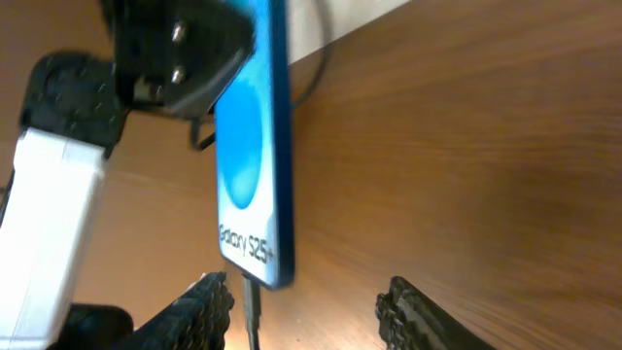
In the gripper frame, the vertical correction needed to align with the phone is 4.3 centimeters up.
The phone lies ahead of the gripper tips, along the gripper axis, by 4.8 centimeters.
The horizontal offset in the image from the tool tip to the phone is 2.1 centimeters left.
